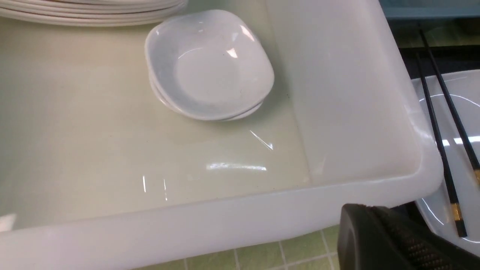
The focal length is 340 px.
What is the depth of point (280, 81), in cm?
41.0
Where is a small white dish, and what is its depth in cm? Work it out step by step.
Pixel: (209, 64)
Edge pixels: (187, 14), (231, 117)
Size in the image = √((231 - 187)² + (117 - 14)²) = 112 px
True size ≈ 12.0 cm
Distance = focal length · true size / size in the image = 340 · 12.0 / 112 = 36.4 cm
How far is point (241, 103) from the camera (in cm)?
34.5
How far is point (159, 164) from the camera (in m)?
0.340
